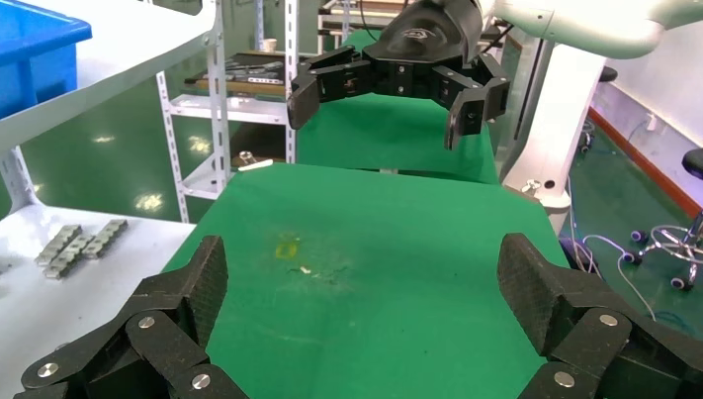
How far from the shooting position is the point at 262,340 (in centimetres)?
49.1

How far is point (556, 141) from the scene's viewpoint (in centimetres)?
172.7

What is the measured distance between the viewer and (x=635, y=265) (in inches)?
85.17

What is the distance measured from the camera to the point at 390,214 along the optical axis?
0.74 m

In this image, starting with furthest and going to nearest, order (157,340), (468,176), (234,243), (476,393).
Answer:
1. (468,176)
2. (234,243)
3. (476,393)
4. (157,340)

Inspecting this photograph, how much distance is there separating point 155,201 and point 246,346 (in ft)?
6.54

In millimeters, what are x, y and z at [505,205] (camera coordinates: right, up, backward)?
(280, -11, -796)

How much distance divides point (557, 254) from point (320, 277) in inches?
14.80

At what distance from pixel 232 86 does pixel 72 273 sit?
3.034 ft

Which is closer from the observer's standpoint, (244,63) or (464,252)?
(464,252)

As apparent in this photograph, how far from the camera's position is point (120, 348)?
0.331 feet

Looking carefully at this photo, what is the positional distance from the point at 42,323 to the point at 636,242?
2622 mm

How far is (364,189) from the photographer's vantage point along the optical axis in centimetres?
80.1

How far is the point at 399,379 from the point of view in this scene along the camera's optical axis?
46.6 cm

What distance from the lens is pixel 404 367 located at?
48.1 centimetres

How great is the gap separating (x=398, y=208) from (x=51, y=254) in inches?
23.80

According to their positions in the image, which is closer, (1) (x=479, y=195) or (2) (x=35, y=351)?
(2) (x=35, y=351)

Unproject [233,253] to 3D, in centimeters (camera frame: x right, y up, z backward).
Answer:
(-17.1, -7.9, -61.6)

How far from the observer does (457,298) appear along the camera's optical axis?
22.93 inches

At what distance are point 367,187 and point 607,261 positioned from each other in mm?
1880

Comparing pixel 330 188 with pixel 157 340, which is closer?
pixel 157 340

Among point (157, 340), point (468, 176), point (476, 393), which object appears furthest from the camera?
point (468, 176)

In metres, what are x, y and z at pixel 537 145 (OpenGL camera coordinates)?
(0.742, 0.216, -1.765)
